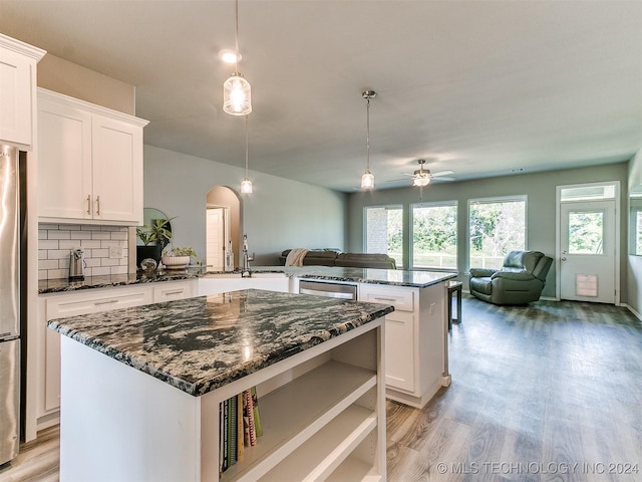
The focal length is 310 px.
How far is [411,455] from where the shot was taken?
1.76 meters

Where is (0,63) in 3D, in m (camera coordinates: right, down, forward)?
(-1.75, -0.97, 1.72)

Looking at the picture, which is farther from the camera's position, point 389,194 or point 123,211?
point 389,194

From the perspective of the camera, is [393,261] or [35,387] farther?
[393,261]

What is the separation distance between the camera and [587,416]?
2.11 meters

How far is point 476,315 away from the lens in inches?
193

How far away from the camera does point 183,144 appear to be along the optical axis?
4.52 m

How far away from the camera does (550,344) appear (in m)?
3.51

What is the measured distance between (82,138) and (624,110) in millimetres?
5127

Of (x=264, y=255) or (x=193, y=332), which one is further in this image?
(x=264, y=255)

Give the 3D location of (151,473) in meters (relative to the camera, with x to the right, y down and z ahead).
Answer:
(-0.41, 0.57, 0.77)

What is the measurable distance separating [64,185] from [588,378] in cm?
444

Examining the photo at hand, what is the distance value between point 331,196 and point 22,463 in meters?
7.42

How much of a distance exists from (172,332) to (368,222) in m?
8.10

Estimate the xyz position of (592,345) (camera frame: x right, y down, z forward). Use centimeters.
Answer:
(300, 116, 348)

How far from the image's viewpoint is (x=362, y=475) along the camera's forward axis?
4.42 ft

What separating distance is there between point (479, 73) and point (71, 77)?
329 centimetres

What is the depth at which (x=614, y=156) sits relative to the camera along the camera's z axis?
5.12 meters

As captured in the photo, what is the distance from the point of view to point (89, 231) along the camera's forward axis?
8.58 feet

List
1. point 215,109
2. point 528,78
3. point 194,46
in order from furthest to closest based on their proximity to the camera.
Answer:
point 215,109
point 528,78
point 194,46

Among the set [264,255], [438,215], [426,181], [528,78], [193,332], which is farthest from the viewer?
[438,215]

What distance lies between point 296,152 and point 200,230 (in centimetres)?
202

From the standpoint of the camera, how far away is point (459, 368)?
9.63 feet
